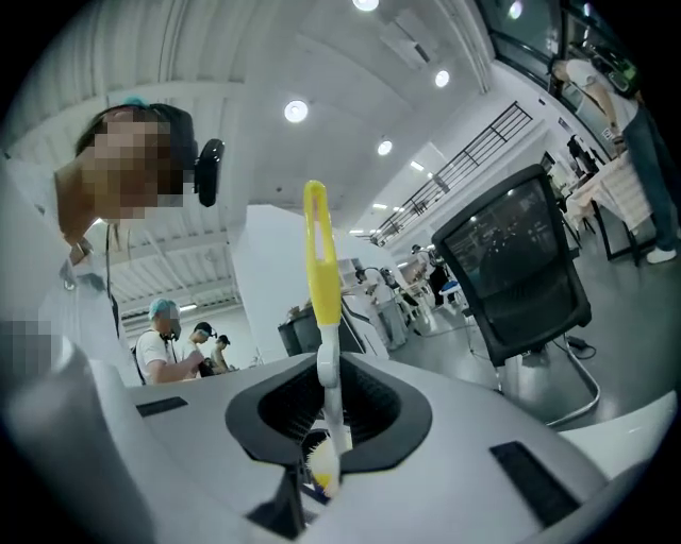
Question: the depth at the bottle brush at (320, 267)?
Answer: 0.10 metres

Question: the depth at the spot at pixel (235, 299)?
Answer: 3.80 metres

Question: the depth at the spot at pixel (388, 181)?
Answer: 5.65 metres

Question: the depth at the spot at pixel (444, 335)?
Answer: 1.83 metres

